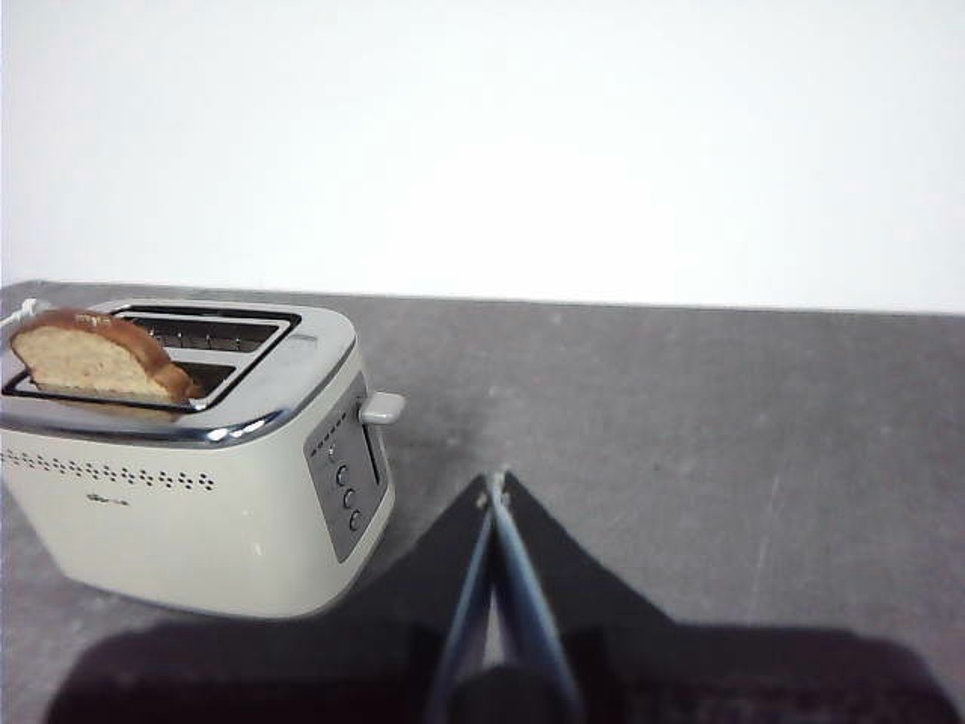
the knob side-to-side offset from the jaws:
left 3.0 inches
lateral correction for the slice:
left 9.1 inches
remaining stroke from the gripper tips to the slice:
10.6 inches
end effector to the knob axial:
12.4 inches
